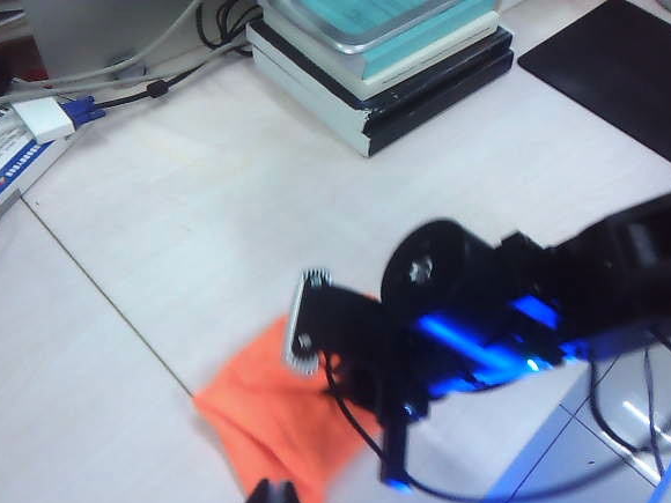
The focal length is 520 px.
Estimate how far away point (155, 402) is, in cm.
43.4
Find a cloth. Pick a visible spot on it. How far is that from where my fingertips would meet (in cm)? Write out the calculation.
Where the fingertips would meet: pixel (275, 489), depth ≈ 9.5 cm
Cloth: pixel (277, 421), depth ≈ 42.9 cm
Forward = object depth - fingertip depth = 42.9 - 9.5 = 33.4 cm
Right of the fingertips ≈ -3.1 cm
Down from the fingertips ≈ 7.9 cm
Total distance = √(forward² + right² + down²) = √(33.4² + (-3.1)² + 7.9²) = 34.5 cm
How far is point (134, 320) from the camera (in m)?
0.472
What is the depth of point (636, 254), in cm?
25.2
